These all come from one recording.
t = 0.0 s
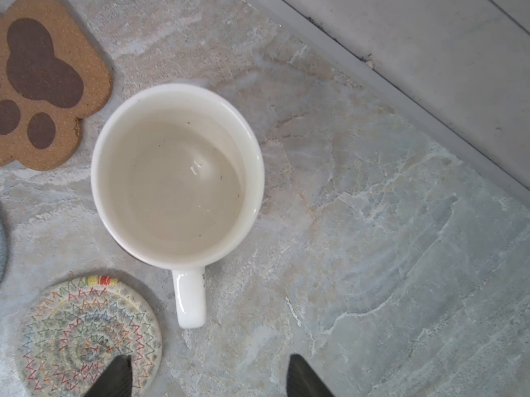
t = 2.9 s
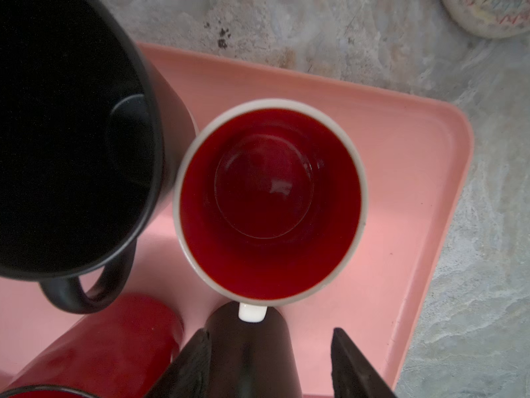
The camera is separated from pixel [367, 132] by 17 centimetres.
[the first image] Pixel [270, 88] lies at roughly 24 centimetres from the camera.
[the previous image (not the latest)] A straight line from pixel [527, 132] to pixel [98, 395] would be 36 centimetres long.
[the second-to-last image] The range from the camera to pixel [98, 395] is 6 centimetres.
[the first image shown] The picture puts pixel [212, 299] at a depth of 22 centimetres.
